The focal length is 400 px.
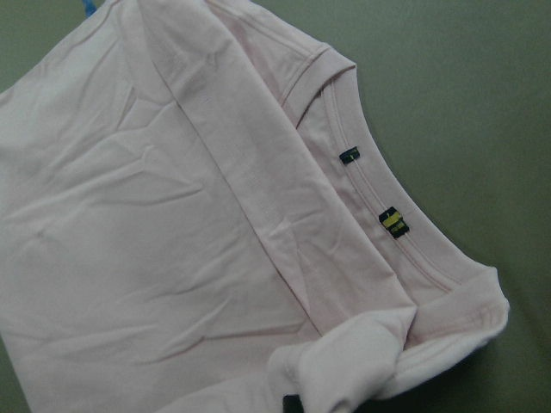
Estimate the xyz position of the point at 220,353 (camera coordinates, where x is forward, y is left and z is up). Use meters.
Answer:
(0.274, 0.038, -0.102)

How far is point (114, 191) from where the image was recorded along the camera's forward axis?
30.3 cm

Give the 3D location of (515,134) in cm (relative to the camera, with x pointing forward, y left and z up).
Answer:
(23.2, -14.0, 4.1)

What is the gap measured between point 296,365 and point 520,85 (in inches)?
8.09

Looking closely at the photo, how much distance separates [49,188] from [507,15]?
345 millimetres

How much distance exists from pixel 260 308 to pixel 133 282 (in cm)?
9.9

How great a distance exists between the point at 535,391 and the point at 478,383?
0.029 meters

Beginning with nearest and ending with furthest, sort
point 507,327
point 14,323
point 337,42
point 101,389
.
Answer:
point 507,327, point 337,42, point 101,389, point 14,323

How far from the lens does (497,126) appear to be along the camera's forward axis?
235mm

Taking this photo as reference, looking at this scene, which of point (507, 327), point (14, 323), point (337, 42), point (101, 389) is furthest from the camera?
point (14, 323)

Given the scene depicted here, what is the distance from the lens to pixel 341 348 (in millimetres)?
213

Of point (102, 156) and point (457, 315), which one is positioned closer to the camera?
point (457, 315)

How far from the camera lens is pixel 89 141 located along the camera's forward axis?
0.312m

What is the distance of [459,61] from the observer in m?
0.243

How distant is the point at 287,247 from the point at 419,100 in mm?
125

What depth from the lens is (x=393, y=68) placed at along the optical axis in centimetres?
25.3

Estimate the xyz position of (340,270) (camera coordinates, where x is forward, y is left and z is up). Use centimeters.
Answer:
(25.5, -4.1, -4.2)

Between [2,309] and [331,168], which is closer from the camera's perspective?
[331,168]

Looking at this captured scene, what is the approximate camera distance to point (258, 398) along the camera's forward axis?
0.254 meters

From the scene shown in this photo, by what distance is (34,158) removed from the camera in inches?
12.78

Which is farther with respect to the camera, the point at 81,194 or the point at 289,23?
the point at 81,194

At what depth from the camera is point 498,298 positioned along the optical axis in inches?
8.92

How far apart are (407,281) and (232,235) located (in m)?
0.119
